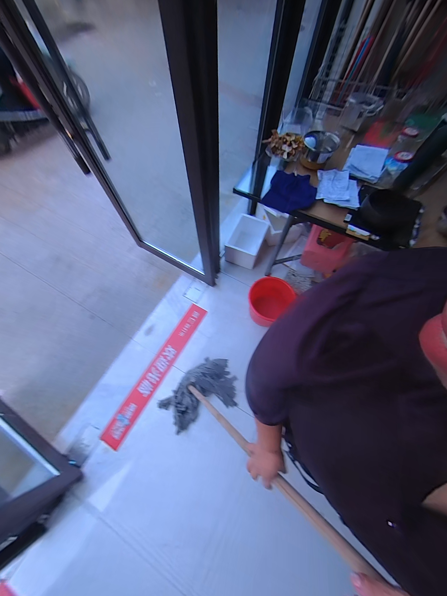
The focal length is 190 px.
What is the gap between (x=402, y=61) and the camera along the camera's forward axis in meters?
1.620

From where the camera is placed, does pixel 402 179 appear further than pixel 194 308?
No

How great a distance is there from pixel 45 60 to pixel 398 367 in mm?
1432

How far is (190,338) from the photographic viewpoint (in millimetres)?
1414

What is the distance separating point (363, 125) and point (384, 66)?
1074 millimetres

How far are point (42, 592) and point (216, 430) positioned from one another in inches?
47.18

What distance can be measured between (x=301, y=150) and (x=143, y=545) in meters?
2.149

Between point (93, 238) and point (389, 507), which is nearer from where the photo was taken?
point (389, 507)

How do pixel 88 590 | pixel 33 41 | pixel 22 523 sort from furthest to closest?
pixel 88 590
pixel 22 523
pixel 33 41

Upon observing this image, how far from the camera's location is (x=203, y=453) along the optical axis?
1.162 m

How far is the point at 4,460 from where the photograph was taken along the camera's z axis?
1208mm

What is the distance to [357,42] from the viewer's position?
4.953ft

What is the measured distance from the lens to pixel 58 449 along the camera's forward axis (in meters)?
1.127

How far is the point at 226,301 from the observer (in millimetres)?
1534

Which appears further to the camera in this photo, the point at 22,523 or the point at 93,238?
the point at 93,238

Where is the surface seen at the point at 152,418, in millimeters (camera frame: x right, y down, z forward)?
(-438, 746, 1201)

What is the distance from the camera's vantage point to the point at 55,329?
1553 millimetres

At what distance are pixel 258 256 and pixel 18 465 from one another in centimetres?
224.6

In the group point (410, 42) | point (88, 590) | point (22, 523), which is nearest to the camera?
point (22, 523)

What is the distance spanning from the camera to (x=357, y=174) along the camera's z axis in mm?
917

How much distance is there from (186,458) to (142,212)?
6.659ft

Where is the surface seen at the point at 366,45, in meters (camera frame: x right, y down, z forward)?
(1.065, -1.879, 1.437)

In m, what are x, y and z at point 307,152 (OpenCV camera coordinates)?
(0.401, -0.690, 0.920)
